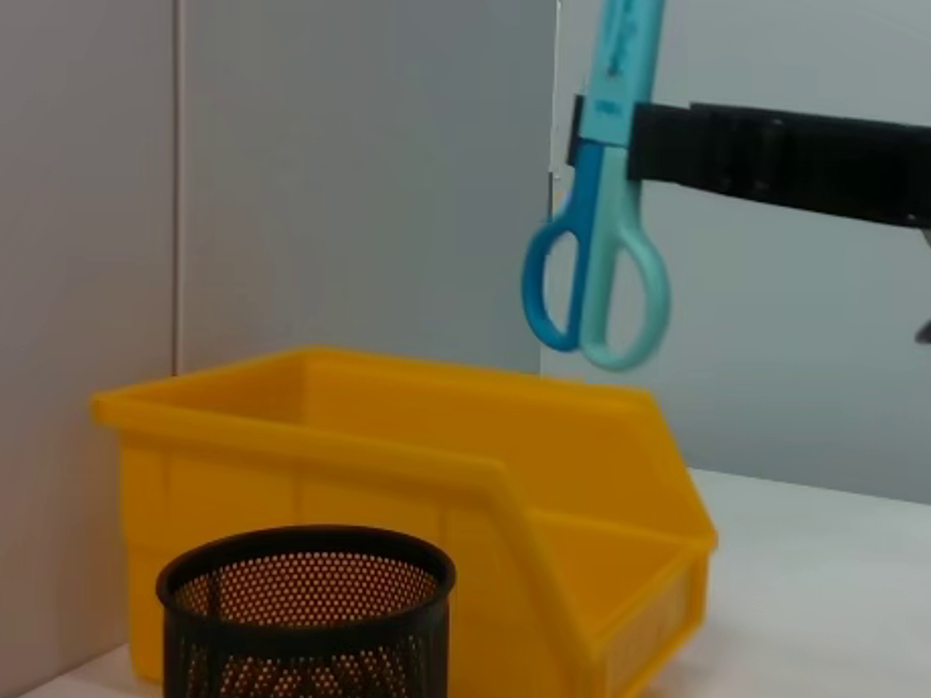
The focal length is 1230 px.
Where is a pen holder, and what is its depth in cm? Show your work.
Position in the image: (308, 632)
Edges: (164, 649), (446, 649)
Size in pixels = 446 − 164 = 282 px
True size ≈ 7.5 cm
Distance = focal length × true size ÷ size in pixels = 1230 × 7.5 ÷ 282 = 32.7 cm
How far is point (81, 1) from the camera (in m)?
0.494
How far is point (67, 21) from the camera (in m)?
0.489
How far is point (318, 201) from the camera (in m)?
0.656
